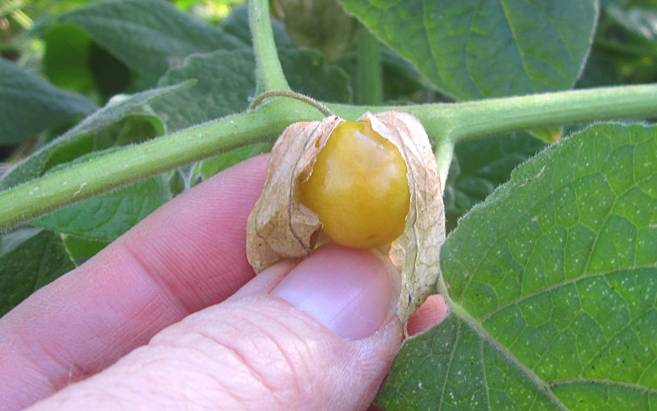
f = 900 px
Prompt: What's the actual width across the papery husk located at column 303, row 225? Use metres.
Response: 0.027 metres.

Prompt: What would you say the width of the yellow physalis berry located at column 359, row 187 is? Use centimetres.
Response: 1.6 centimetres.

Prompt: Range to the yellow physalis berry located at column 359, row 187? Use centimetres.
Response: 13.2 centimetres.

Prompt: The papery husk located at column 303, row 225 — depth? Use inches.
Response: 5.5 inches.

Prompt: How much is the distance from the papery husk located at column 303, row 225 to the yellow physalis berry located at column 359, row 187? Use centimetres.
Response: 1.2 centimetres.

